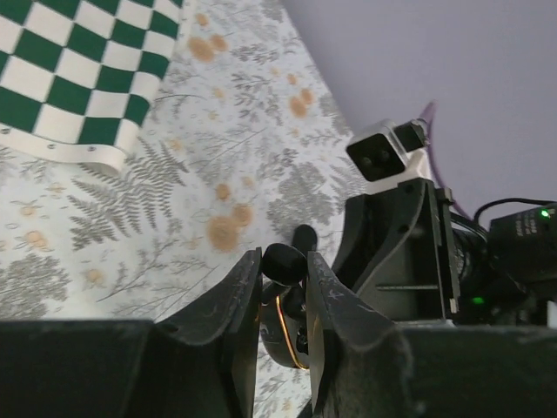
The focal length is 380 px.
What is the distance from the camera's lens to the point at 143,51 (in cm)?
44.8

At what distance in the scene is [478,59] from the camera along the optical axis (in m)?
0.57

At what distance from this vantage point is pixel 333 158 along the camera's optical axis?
65.4 cm

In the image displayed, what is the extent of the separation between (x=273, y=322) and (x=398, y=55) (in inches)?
22.58

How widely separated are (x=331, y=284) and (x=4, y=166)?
13.71 inches

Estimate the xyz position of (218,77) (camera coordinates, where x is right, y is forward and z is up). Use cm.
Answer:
(-8.5, 53.4, 18.7)

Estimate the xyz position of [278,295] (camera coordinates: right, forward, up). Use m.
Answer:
(0.000, 0.213, -0.049)

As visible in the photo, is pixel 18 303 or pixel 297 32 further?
pixel 297 32

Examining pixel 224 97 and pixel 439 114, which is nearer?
pixel 224 97

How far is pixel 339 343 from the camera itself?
0.07m

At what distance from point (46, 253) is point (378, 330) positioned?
0.34m

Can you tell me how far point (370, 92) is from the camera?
0.69 metres

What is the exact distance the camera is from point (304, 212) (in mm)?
563

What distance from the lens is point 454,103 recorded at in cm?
61.2

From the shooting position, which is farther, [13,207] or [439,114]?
[439,114]

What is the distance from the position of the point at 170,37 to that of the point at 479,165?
0.53 metres

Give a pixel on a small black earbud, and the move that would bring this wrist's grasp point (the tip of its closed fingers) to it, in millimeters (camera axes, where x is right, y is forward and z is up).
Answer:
[283, 264], offset (0, -5, -1)

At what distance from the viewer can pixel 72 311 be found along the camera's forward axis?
33.3cm
